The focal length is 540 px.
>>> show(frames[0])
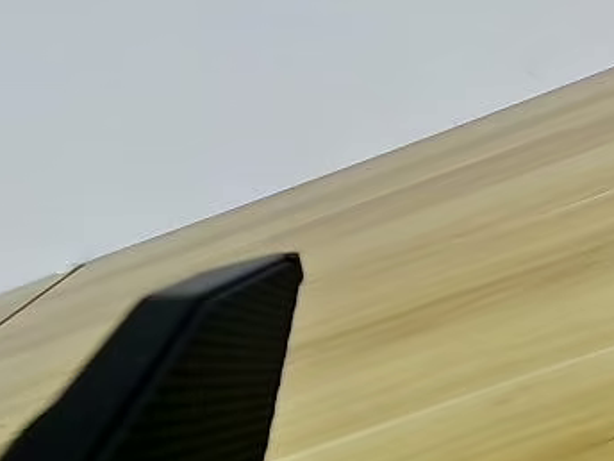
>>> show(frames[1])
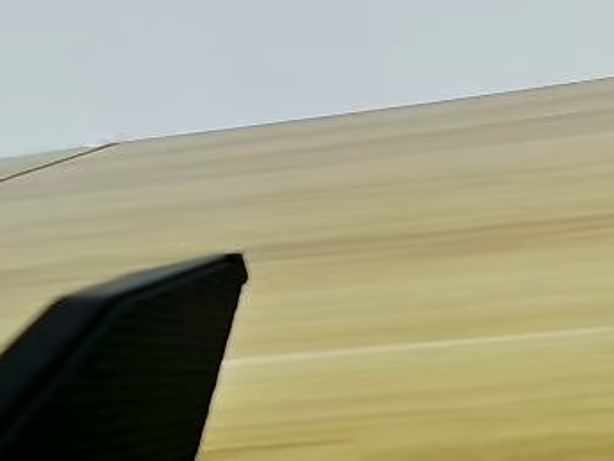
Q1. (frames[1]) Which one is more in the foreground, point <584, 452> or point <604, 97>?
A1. Point <584, 452>

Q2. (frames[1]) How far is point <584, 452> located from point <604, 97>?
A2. ~43.4 cm

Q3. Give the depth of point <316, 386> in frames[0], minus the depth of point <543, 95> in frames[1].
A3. -20.9 cm

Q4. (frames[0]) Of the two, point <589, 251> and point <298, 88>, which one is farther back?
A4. Point <298, 88>

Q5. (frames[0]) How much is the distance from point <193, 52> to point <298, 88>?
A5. ~10.9 cm

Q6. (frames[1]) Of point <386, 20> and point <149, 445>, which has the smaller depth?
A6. Point <149, 445>

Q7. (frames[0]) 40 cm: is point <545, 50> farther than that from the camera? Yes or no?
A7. Yes

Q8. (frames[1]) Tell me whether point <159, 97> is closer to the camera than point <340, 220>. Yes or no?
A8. No

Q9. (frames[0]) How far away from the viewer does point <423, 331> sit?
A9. ~30.5 cm

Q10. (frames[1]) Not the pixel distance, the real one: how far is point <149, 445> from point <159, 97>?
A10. ~59.0 cm

